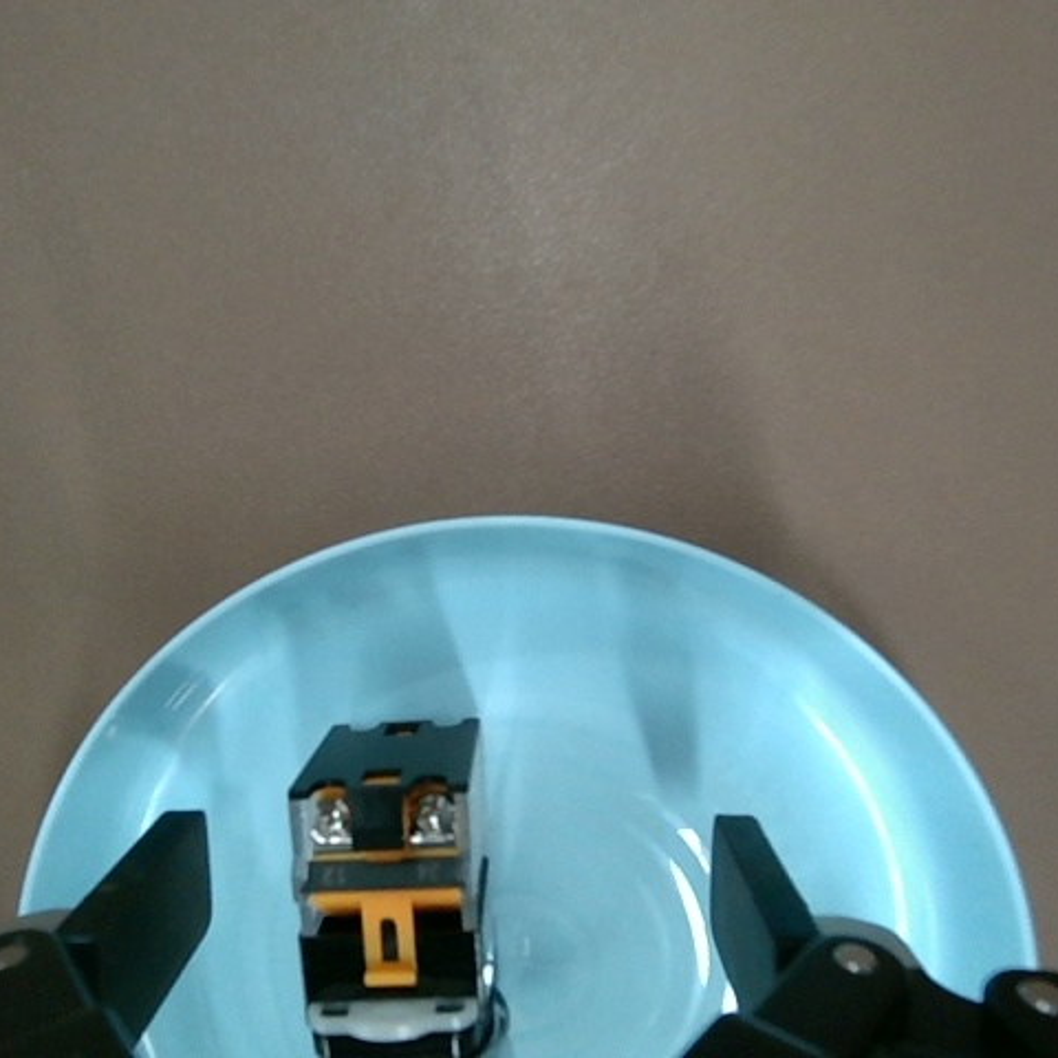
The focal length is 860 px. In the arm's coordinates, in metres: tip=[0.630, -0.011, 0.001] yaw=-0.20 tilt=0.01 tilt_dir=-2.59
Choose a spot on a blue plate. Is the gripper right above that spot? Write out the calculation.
Blue plate: at (651, 684)
Going straight down, the gripper lands at: (460, 861)
Offset right in the picture ≈ 0.037 m
Offset up in the picture ≈ 0.034 m
Picture right, in the arm's axes = (cos(yaw), sin(yaw)) = (cos(-0.20), sin(-0.20)) = (0.980, -0.199)
Picture up, in the arm's axes = (-sin(yaw), cos(yaw)) = (0.199, 0.980)
Move = offset right × picture right + offset up × picture up = 0.037 × (0.980, -0.199) + 0.034 × (0.199, 0.980) = (0.043, 0.026) m
Goal = tip + move = (0.630, -0.011) + (0.043, 0.026) = (0.673, 0.015) m
Length of the move = √(0.043² + 0.026²) = 0.050 m
Lined up (within 0.02 m)? 0.050 ≥ 0.02, so no
